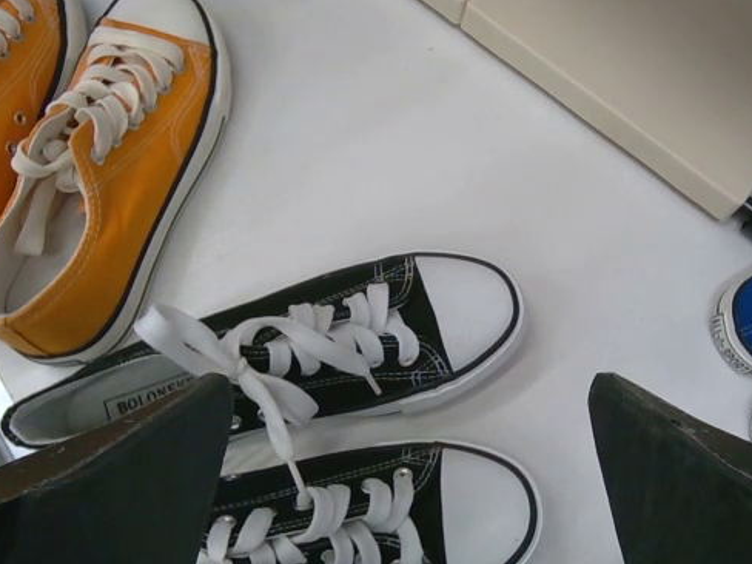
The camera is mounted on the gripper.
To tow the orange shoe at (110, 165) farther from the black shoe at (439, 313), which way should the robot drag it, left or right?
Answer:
left
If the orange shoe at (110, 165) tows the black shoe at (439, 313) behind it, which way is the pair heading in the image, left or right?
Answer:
left
